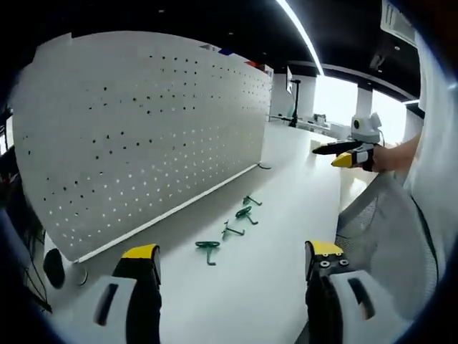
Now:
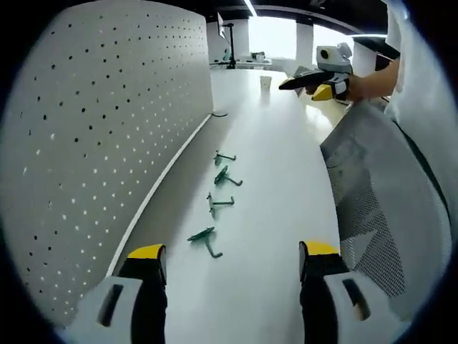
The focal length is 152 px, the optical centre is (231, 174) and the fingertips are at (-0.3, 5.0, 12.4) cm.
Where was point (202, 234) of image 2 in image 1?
[208, 244]
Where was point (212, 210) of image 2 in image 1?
[224, 233]
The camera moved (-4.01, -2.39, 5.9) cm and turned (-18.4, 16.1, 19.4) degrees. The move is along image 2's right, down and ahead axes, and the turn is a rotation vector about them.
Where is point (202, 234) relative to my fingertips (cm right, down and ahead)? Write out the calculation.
Match in image 1: (208, 244)
Lens distortion: too large to triangulate
Depth by eye ≈ 20.4 cm
Right of the camera ≈ -4.2 cm
Down from the camera ≈ 8.5 cm
From the fingertips = (right, down, depth) - fingertips = (-4.2, 8.5, 20.4) - (-0.3, 5.0, 12.4) = (-3.9, 3.5, 8.0) cm
Between the fingers? no
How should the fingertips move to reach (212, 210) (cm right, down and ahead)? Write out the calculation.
Match in image 1: (224, 233)
Lens distortion: too large to triangulate
Depth by eye ≈ 23.3 cm
Right of the camera = (x - centre x) * depth / focal length = (212 - 231) * 23.3 / 152 = -2.9 cm
Down from the camera = (y - centre y) * depth / focal length = (210 - 174) * 23.3 / 152 = 5.5 cm
From the fingertips = (right, down, depth) - fingertips = (-2.9, 5.5, 23.3) - (-0.3, 5.0, 12.4) = (-2.6, 0.5, 10.9) cm
Between the fingers? no
